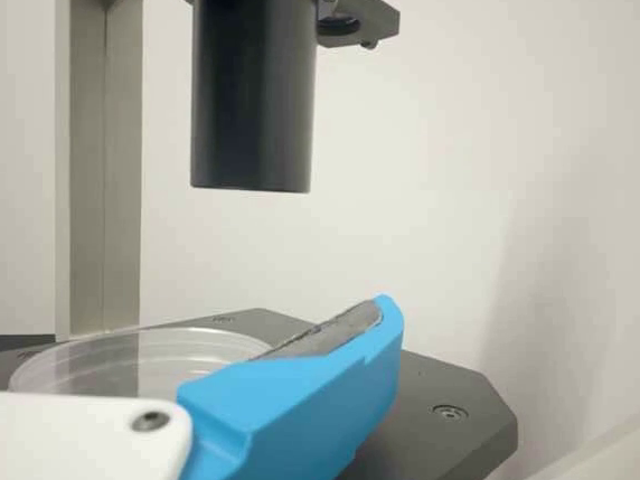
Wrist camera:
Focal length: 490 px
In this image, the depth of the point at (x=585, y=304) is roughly 419 millimeters.
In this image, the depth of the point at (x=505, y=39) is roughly 406 millimeters.
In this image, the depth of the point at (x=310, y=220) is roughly 537 millimeters.
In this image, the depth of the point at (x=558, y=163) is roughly 405 millimeters.
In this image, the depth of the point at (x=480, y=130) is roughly 429 millimeters.
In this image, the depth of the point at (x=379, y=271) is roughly 505 millimeters.
